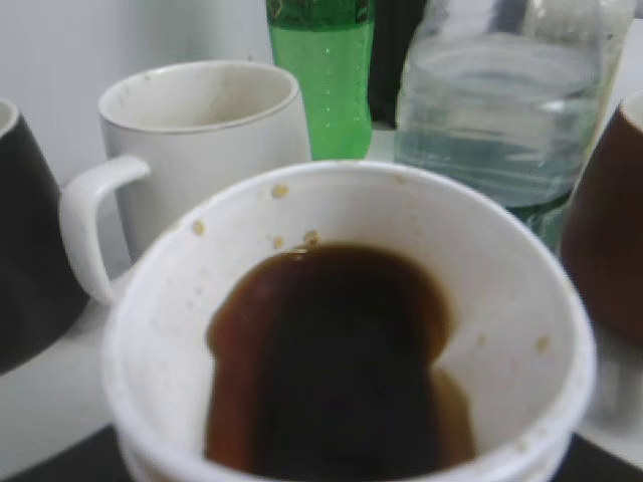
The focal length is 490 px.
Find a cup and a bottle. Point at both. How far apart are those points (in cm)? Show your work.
Cup: at (191, 130), depth ≈ 17.2 cm
Bottle: at (498, 100), depth ≈ 13.6 cm
Difference in the image plane ≈ 9.4 cm
Depth difference = 17.2 - 13.6 = 3.6 cm
Total distance = √(difference in the image plane² + depth difference²) = √(9.4² + 3.6²) = 10.1 cm
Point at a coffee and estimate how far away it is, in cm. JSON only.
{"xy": [327, 338], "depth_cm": 11.1}
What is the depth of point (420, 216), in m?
0.098
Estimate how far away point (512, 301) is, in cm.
8.4
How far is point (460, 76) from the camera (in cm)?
13.8
